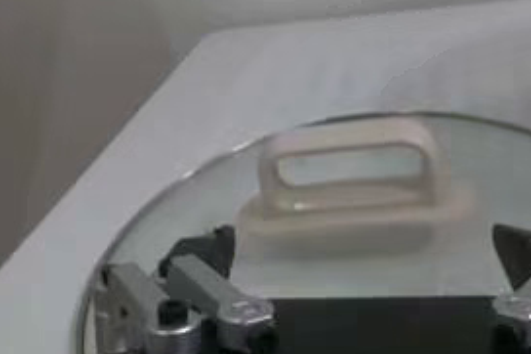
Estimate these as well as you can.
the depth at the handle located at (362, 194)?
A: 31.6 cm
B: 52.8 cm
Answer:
A
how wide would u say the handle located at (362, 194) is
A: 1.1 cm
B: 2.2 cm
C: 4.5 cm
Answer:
C
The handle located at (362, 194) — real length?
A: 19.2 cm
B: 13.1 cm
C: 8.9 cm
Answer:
C
